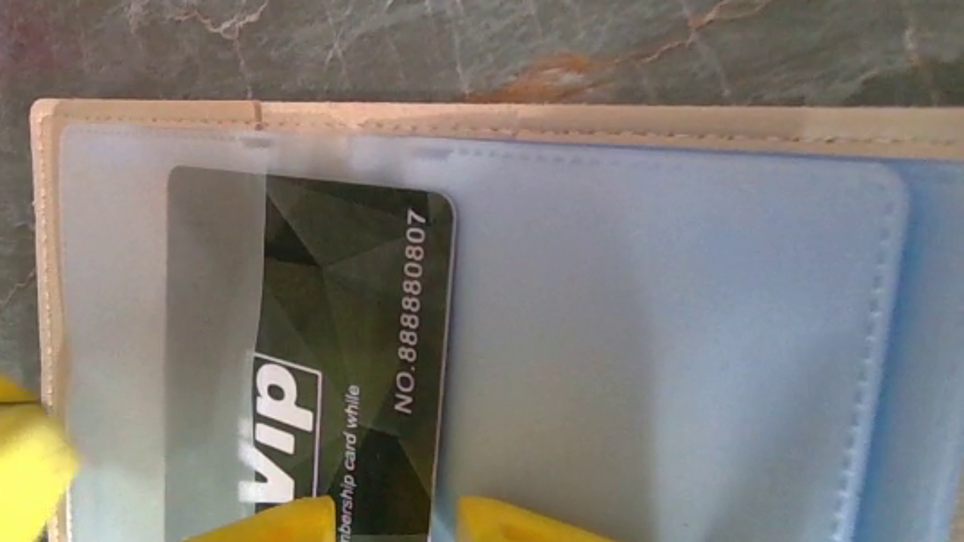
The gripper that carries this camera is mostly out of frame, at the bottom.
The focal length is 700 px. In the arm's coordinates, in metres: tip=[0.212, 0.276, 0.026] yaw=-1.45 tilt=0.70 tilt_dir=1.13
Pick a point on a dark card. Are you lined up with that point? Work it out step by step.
Dark card: at (352, 327)
Where the gripper would land if lowered vertically: (421, 516)
Offset right in the image ~ -0.012 m
Offset up in the image ~ 0.026 m
Image right, in the arm's axes = (cos(yaw), sin(yaw)) = (cos(-1.45), sin(-1.45)) = (0.121, -0.993)
Image up, in the arm's axes = (-sin(yaw), cos(yaw)) = (0.993, 0.121)
Move = offset right * image right + offset up * image up = -0.012 * (0.121, -0.993) + 0.026 * (0.993, 0.121) = (0.024, 0.015) m
Target = tip + move = (0.212, 0.276) + (0.024, 0.015) = (0.236, 0.291) m
Length of the move = sqrt(0.024**2 + 0.015**2) = 0.028 m
Lined up (within 0.02 m)? 0.028 >= 0.02, so no
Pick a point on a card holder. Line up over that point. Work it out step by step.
Card holder: at (677, 345)
Where the gripper would land if lowered vertically: (421, 516)
Offset right in the image ~ 0.032 m
Offset up in the image ~ 0.028 m
Image right, in the arm's axes = (cos(yaw), sin(yaw)) = (cos(-1.45), sin(-1.45)) = (0.121, -0.993)
Image up, in the arm's axes = (-sin(yaw), cos(yaw)) = (0.993, 0.121)
Move = offset right * image right + offset up * image up = 0.032 * (0.121, -0.993) + 0.028 * (0.993, 0.121) = (0.032, -0.028) m
Target = tip + move = (0.212, 0.276) + (0.032, -0.028) = (0.244, 0.248) m
Length of the move = sqrt(0.032**2 + (-0.028)**2) = 0.043 m
Lined up to begin with (within 0.02 m)? 0.043 >= 0.02, so no
